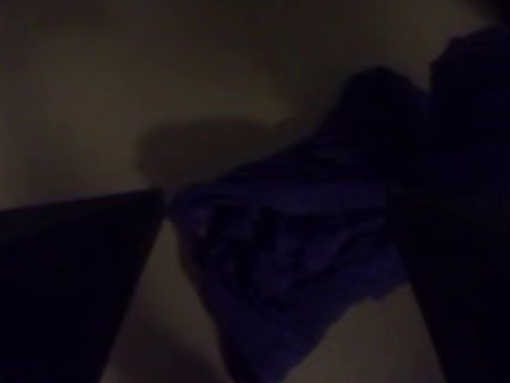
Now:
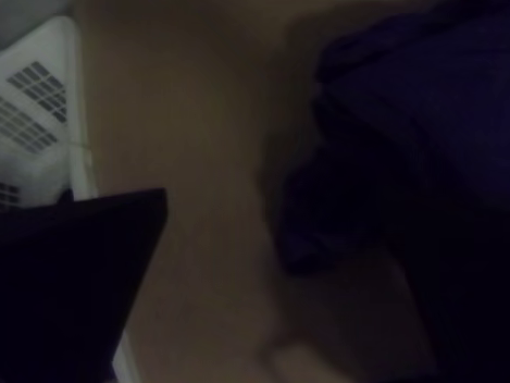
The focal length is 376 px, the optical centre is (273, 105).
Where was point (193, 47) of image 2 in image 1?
[50, 149]
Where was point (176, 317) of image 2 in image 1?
out of view
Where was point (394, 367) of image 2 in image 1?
out of view
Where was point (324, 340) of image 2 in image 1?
out of view
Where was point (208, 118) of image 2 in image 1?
hidden
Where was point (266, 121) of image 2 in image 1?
hidden
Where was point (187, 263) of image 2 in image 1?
hidden
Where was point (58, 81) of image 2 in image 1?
out of view
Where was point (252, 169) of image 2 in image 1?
hidden
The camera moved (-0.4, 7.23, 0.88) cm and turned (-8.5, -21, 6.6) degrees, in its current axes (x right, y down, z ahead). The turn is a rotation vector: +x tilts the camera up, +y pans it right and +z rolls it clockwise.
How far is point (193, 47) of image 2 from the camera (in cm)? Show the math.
In image 1: (50, 149)
Lens distortion: too large to triangulate
Depth by eye ≈ 39.9 cm
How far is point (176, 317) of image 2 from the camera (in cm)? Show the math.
In image 1: out of view, so can't triangulate
Depth by eye ≈ 28.5 cm
